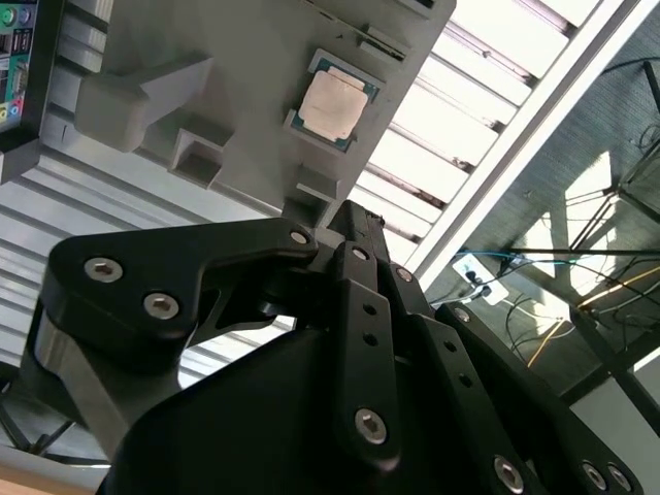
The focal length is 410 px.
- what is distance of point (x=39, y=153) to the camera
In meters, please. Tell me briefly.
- 0.338 m from the camera.
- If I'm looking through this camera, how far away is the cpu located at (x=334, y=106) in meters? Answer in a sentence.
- It's about 0.304 m away.
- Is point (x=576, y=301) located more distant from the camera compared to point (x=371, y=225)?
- yes
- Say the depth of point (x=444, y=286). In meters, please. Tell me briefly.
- Somewhere near 1.420 m.
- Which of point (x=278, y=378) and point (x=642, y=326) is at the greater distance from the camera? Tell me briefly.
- point (x=642, y=326)
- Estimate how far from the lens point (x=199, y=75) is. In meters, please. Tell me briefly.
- 0.296 m, roughly.
